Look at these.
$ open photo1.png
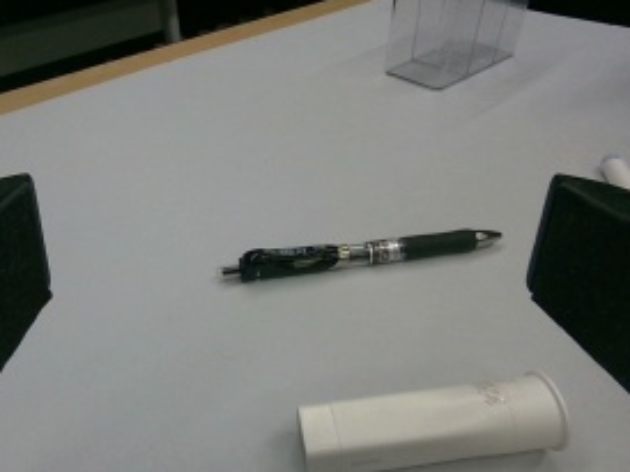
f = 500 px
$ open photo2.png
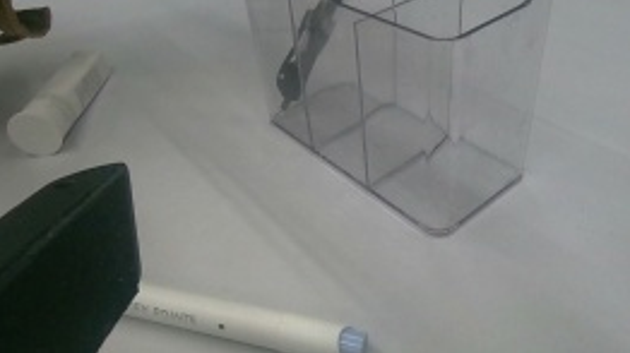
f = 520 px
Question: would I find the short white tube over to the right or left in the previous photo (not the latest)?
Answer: right

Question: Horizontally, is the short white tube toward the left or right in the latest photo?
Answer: left

